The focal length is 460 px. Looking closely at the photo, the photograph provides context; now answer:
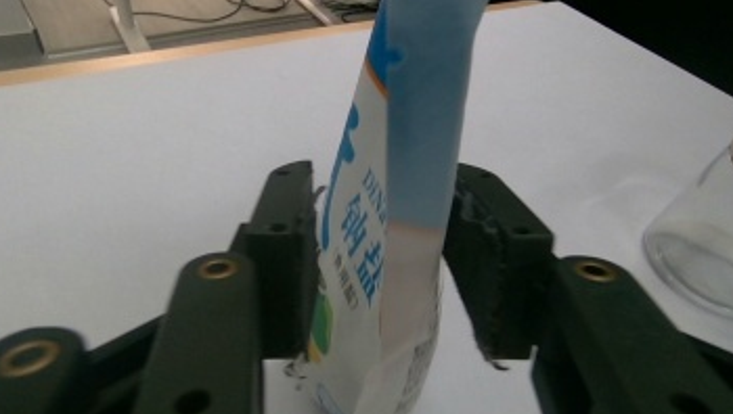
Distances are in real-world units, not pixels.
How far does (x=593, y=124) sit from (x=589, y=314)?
379mm

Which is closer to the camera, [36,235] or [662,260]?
[36,235]

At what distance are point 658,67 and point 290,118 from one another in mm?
420

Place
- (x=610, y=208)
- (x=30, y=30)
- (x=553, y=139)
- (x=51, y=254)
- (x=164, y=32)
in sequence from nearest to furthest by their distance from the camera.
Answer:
1. (x=51, y=254)
2. (x=610, y=208)
3. (x=553, y=139)
4. (x=30, y=30)
5. (x=164, y=32)

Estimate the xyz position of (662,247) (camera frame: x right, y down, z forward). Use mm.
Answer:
(179, 25, 280)

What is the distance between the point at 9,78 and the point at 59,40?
145.7 centimetres

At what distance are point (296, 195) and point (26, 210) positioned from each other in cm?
21.2

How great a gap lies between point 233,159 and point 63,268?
112 millimetres

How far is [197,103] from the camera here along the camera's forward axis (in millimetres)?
316

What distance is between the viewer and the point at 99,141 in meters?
0.272

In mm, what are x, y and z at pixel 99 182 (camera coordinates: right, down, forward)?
(-151, -14, 250)

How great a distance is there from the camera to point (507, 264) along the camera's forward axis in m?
0.078

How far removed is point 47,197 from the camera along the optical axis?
23.5cm

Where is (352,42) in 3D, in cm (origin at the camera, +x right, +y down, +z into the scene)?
(-1.3, -15.1, 41.8)

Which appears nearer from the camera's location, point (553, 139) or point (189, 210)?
point (189, 210)

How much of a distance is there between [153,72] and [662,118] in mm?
440

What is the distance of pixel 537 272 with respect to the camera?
0.079 meters

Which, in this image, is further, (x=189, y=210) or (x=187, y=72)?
(x=187, y=72)

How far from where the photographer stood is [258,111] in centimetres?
32.1

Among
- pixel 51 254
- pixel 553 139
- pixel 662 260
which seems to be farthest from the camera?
pixel 553 139

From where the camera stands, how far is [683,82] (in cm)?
48.5

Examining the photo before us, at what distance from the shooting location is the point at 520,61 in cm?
45.2

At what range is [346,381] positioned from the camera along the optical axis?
131 millimetres
